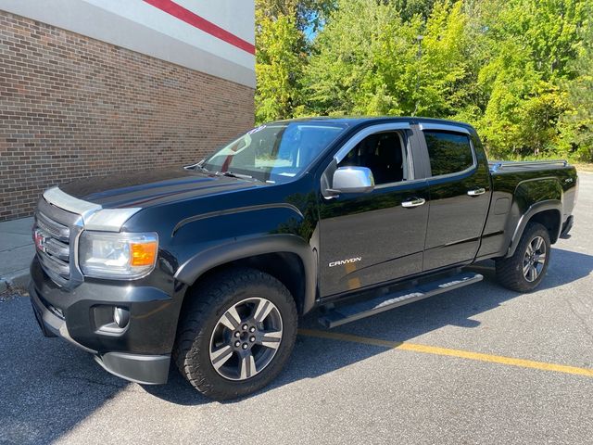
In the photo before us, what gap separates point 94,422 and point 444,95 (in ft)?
103

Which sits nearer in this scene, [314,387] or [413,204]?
[314,387]

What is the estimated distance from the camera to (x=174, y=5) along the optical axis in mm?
10836

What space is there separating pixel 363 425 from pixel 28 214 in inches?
288

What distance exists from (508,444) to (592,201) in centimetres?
1311

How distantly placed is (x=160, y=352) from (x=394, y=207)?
206 centimetres

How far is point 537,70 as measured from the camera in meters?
31.8

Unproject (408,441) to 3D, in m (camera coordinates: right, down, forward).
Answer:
(0.64, 1.25, 2.55)

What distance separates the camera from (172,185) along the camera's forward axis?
3.04 metres

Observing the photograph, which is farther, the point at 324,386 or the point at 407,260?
the point at 407,260

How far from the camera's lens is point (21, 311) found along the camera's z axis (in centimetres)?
426

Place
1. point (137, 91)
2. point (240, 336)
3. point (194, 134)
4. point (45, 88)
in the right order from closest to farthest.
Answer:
1. point (240, 336)
2. point (45, 88)
3. point (137, 91)
4. point (194, 134)

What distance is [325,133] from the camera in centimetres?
357

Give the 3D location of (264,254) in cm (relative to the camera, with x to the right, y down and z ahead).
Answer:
(-21, 21, 294)

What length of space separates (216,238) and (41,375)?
1.72 m

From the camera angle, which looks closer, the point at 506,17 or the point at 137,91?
the point at 137,91

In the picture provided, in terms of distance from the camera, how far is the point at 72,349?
3.48 meters

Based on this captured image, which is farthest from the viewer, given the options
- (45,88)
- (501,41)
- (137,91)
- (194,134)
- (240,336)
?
(501,41)

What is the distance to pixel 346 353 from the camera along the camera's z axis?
3568 millimetres

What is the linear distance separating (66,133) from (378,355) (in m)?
7.44

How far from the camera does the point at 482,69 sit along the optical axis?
28.7 meters

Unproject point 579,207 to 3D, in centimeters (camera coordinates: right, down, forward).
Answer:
(754, -41, 1185)

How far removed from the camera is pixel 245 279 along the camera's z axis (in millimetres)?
2805
